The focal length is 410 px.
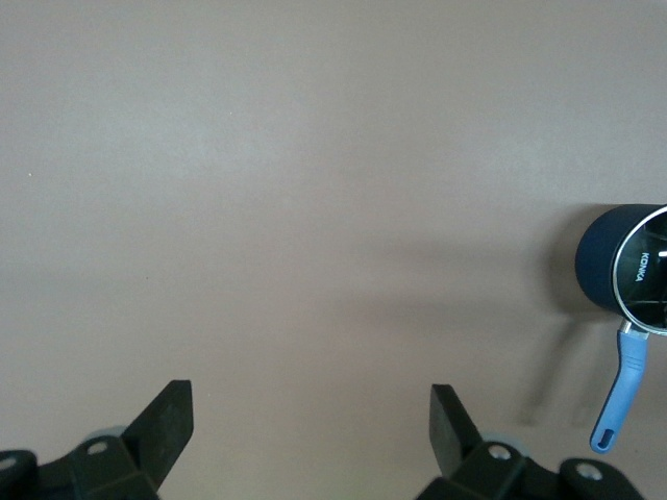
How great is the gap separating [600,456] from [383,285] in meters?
0.450

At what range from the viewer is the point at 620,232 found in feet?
1.672

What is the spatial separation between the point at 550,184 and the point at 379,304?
0.974 feet

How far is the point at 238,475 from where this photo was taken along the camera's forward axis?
2.048 feet

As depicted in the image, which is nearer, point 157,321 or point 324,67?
point 324,67

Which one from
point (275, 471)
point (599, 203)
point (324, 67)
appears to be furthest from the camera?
point (275, 471)

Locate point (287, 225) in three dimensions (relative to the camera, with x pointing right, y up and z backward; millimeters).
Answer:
(-70, 41, -568)

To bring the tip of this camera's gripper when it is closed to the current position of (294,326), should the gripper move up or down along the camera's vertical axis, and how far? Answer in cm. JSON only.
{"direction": "down", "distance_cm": 4.3}

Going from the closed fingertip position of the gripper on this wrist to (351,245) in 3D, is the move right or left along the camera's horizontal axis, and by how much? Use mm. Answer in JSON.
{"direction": "right", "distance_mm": 32}

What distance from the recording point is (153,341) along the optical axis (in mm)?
588

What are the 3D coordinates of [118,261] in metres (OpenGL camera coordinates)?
(-0.310, -0.011, -0.569)

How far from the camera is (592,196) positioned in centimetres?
57.4

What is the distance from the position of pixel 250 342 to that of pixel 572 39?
0.615m

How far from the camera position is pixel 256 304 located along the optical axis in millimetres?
584

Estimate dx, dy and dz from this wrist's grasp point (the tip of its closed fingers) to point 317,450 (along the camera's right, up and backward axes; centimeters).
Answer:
(-2.0, -24.1, -45.7)

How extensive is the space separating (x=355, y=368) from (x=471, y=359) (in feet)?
0.573

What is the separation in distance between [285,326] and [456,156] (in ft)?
1.127

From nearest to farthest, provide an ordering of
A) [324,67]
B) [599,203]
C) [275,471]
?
[324,67], [599,203], [275,471]

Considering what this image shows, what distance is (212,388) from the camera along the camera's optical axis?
0.601 m

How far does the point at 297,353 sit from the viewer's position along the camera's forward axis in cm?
59.7

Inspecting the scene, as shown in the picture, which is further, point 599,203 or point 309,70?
point 599,203

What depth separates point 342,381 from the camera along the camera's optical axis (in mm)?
606

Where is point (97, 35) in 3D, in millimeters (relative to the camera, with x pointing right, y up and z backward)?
(-314, 287, -524)

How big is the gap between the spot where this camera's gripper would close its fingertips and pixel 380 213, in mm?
428

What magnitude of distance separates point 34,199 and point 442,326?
60.3cm

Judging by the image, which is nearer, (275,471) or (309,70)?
(309,70)

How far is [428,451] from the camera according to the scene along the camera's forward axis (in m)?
0.627
